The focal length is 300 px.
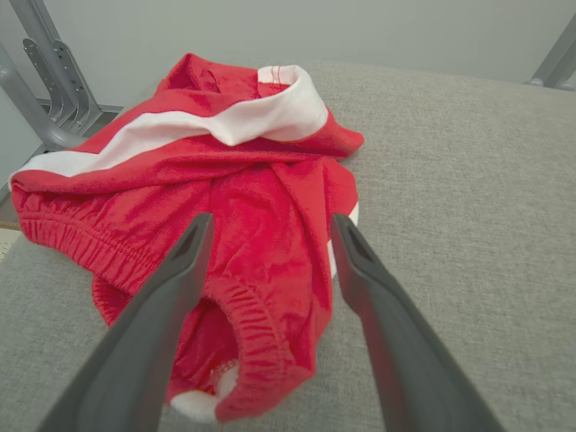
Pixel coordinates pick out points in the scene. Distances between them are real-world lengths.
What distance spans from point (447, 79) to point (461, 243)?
0.19 m

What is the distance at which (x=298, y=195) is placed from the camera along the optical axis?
0.497ft

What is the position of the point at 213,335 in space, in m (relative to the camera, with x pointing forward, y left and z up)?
(0.125, 0.032, -0.051)

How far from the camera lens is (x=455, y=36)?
516 millimetres

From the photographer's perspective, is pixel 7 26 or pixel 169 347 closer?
pixel 169 347

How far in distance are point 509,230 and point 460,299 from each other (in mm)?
58

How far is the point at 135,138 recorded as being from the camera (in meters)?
0.15

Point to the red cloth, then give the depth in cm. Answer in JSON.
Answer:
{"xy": [262, 198], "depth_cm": 16.0}

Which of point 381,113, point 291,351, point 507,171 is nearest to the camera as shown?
point 291,351

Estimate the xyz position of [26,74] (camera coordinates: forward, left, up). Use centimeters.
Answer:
(56.7, 57.5, 31.3)

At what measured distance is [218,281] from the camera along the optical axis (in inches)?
4.44

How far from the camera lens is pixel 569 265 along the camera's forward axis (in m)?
0.16

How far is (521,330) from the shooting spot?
0.460ft

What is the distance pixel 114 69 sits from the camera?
0.60 meters

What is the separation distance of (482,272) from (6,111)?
2.428 feet

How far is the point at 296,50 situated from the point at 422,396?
610 mm

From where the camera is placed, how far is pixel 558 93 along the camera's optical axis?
282mm

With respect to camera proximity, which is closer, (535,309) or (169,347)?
(169,347)
